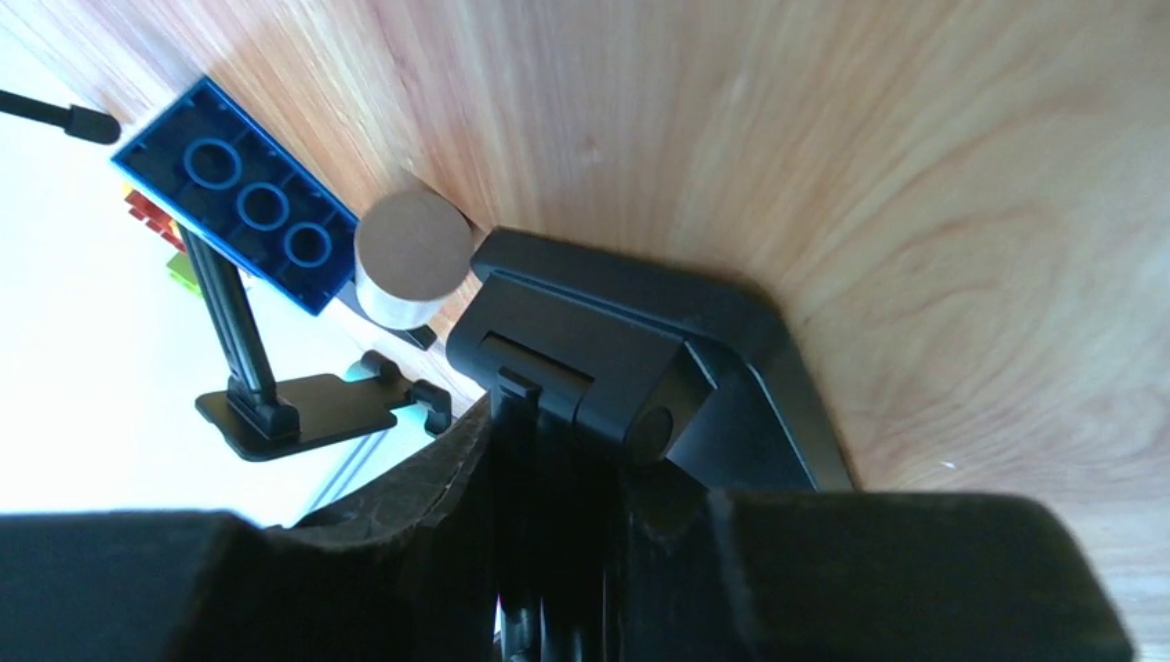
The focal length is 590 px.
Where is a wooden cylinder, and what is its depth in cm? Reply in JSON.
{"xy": [407, 248], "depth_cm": 12.1}
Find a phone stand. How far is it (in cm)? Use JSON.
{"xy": [745, 373], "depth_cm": 8.4}
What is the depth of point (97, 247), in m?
0.502
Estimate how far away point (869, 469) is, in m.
0.111
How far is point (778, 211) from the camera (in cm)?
6.6
